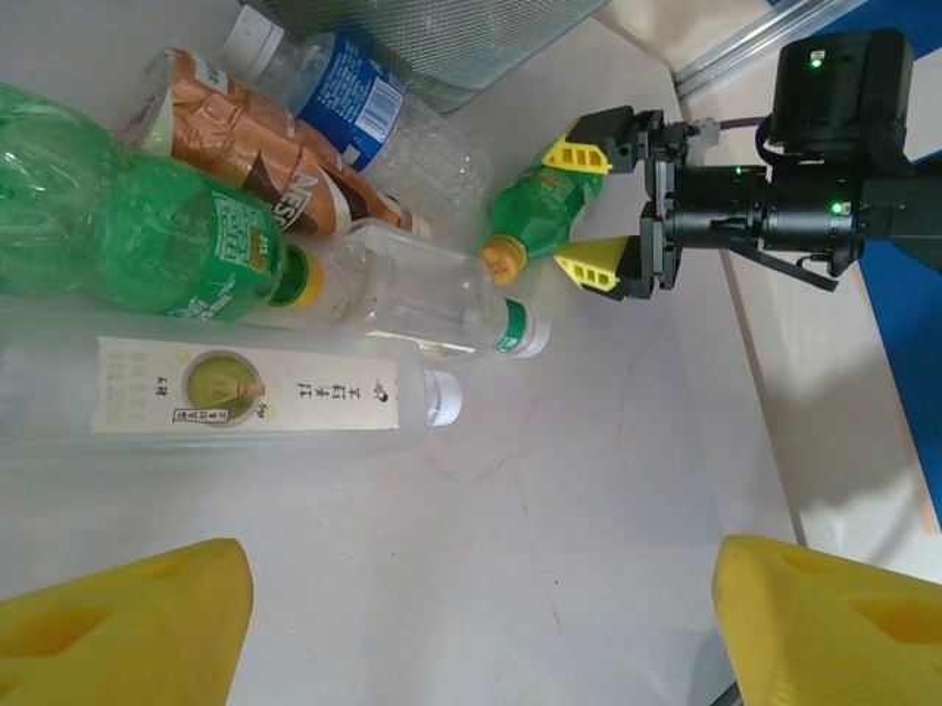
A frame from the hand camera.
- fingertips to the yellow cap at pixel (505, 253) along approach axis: 30.0 cm.
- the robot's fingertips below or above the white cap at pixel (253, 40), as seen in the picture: Below.
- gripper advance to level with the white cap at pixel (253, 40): 25.5 cm.
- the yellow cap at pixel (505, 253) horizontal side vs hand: Right.
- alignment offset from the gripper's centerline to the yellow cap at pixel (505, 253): Right 1.8 cm, down 3.4 cm.
